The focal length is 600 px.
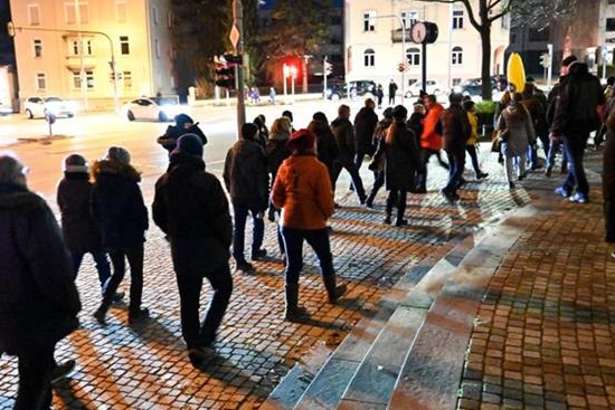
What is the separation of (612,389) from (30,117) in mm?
46169

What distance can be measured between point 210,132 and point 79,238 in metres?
23.3

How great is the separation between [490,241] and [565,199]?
3.13 m

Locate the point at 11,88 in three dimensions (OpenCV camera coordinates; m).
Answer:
(-29.41, -11.58, 59.89)

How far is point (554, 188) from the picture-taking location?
1100 centimetres

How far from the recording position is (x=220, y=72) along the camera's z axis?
14.4 metres

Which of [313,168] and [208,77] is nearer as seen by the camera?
[313,168]

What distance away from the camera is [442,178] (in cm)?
1309

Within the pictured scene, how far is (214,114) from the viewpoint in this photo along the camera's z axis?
4211 cm

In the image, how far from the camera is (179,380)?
4.49 meters

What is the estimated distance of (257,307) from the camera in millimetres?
5938

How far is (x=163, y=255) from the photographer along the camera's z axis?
8.07 meters

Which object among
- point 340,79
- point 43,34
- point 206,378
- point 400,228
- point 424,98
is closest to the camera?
point 206,378

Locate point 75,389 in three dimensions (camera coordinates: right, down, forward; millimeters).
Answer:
(-1693, 1346, 4424)

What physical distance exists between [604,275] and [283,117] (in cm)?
448

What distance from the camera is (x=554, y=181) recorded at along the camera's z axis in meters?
11.7

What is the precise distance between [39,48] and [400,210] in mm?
57521

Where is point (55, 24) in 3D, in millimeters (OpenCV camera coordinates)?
(-23505, -16900, 55941)

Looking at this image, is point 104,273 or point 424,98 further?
point 424,98

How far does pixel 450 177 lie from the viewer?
1072 centimetres

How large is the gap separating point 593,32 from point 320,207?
6266 cm

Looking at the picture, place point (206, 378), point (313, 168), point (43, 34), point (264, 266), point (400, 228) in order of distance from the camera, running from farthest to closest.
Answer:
1. point (43, 34)
2. point (400, 228)
3. point (264, 266)
4. point (313, 168)
5. point (206, 378)

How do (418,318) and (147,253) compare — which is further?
(147,253)
